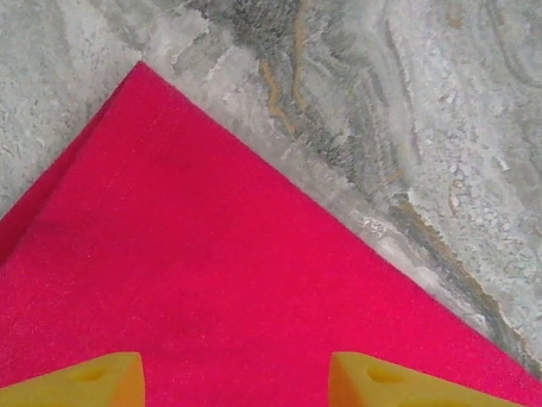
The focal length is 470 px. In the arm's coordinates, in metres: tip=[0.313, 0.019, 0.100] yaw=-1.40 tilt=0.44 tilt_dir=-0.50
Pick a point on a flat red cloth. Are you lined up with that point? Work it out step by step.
Flat red cloth: at (200, 298)
Going straight down, the gripper lands at: (174, 277)
Offset right in the picture ≈ 0.010 m
Offset up in the picture ≈ -0.009 m
Picture right, in the arm's axes = (cos(yaw), sin(yaw)) = (cos(-1.40), sin(-1.40)) = (0.170, -0.985)
Picture up, in the arm's axes = (-sin(yaw), cos(yaw)) = (0.985, 0.170)
Move = offset right × picture right + offset up × picture up = 0.010 × (0.170, -0.985) + (-0.009) × (0.985, 0.170) = (-0.007, -0.011) m
New position = tip + move = (0.313, 0.019) + (-0.007, -0.011) = (0.306, 0.008) m
Distance to move = √((-0.007)² + (-0.011)²) = 0.013 m
Lined up (within 0.02 m)? 0.013 < 0.02, so yes
